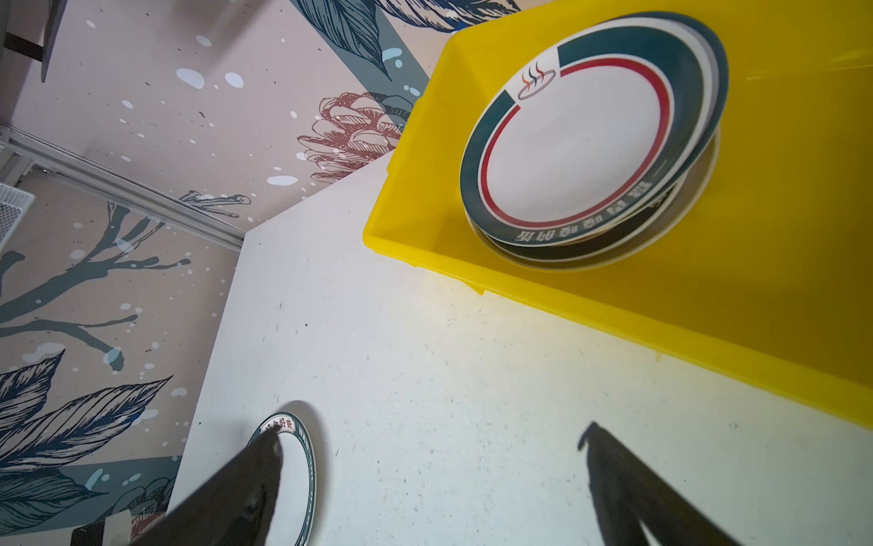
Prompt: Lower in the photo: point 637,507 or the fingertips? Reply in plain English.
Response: In the photo, point 637,507 appears lower than the fingertips.

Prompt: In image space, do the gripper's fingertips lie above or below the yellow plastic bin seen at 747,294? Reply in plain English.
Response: In the photo, the gripper's fingertips are below the yellow plastic bin seen at 747,294.

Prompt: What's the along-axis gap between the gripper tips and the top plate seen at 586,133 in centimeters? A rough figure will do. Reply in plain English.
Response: 20 centimetres in the pointing direction.

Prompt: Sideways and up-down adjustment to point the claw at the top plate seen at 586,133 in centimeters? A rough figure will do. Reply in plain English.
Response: You'd go 12 centimetres right and 7 centimetres up.

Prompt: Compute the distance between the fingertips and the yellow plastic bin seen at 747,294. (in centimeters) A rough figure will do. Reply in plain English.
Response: I estimate 24 centimetres.

